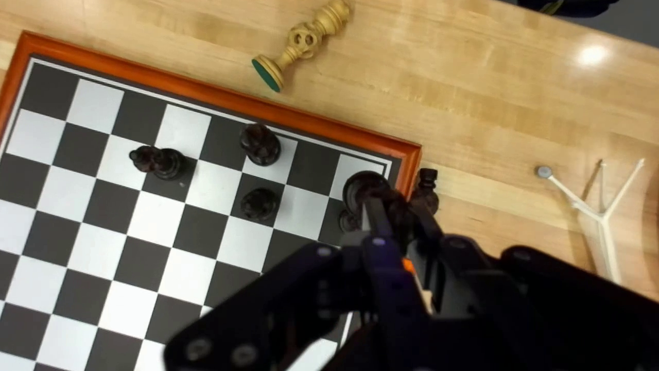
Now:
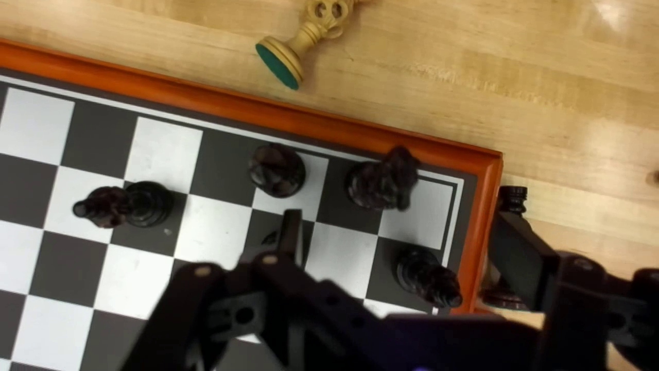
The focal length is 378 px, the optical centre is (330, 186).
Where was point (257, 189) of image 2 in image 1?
[246, 158]
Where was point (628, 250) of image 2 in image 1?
[512, 221]
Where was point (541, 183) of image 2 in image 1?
[451, 169]
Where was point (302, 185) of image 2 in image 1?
[278, 158]
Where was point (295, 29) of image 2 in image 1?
[281, 50]
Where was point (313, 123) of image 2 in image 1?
[288, 116]
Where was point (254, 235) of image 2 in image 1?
[241, 191]
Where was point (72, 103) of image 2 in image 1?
[122, 92]
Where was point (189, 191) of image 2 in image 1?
[199, 158]
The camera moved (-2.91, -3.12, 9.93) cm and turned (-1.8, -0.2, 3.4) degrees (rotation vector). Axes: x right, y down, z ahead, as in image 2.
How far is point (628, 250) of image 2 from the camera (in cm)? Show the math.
In image 1: (512, 221)
Lens distortion: small
Without the rotation = (512, 221) rotated by (1.8, 0.2, -3.4) degrees = (515, 198)
Shift in x = 515 − 628 = -113 px
Pixels from centre = 515 − 330 = 185 px
Depth = (focal length × move right − pixels from centre × move ahead) / shift = (378 × (-2.91) − 185 × 9.93) / (-113) = (-1099.98 − 1837.05) / (-113) = -2937.03 / (-113) = 26.0 cm
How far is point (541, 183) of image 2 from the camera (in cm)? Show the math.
In image 1: (451, 169)
Lens distortion: small
Without the rotation = (451, 169) rotated by (1.8, 0.2, -3.4) degrees = (451, 150)
Shift in x = 451 − 541 = -90 px
Pixels from centre = 451 − 330 = 121 px
Depth = (focal length × move right − pixels from centre × move ahead) / shift = (378 × (-2.91) − 121 × 9.93) / (-90) = (-1099.98 − 1201.53) / (-90) = -2301.51 / (-90) = 25.6 cm
